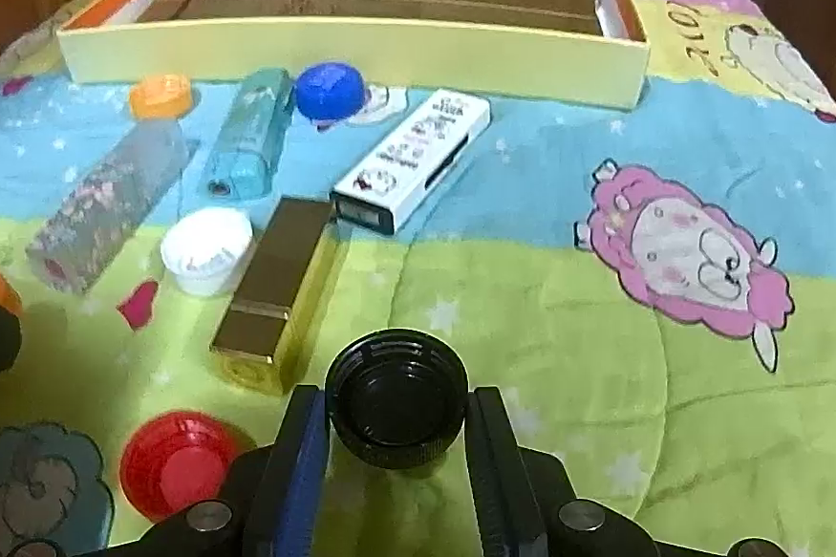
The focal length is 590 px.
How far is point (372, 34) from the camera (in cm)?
24.5
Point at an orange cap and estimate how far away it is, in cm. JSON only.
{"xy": [160, 94], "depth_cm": 25.5}
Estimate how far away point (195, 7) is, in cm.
33.3
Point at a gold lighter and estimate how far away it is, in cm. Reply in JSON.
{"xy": [260, 335], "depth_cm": 14.9}
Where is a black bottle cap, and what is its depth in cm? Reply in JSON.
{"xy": [398, 387], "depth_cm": 12.7}
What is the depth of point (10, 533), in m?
0.122
